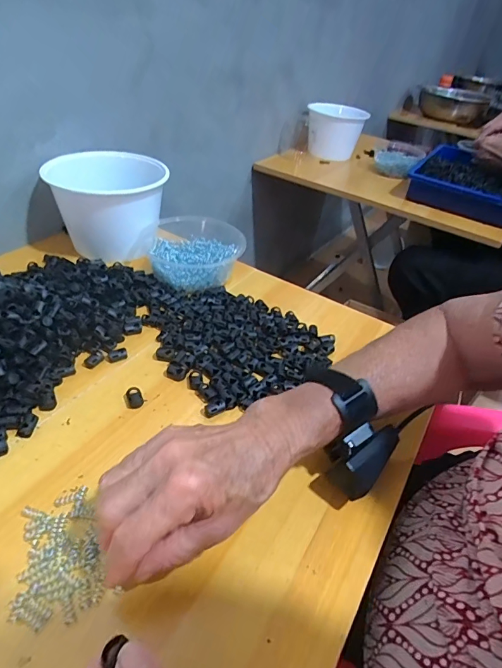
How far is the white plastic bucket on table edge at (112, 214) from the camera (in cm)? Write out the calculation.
Endpoints: (39, 176), (169, 176)
Physical span: about 18.9 cm
Span in pixels = 169 - 39 = 130 px
Focal length: about 400 px
Distance from the camera = focal length * physical span / span in pixels = 400 * 18.9 / 130 = 58.2 cm
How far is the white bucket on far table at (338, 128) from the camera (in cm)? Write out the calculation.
Endpoints: (308, 116), (370, 116)
Physical span: about 17.4 cm
Span in pixels = 370 - 308 = 62 px
Distance from the camera = focal length * physical span / span in pixels = 400 * 17.4 / 62 = 112.3 cm
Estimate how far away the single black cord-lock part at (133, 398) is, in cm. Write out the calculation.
Endpoints: (134, 386), (134, 409)
Physical span: about 2.3 cm
Span in pixels = 409 - 386 = 23 px
Distance from the camera = focal length * physical span / span in pixels = 400 * 2.3 / 23 = 40.0 cm
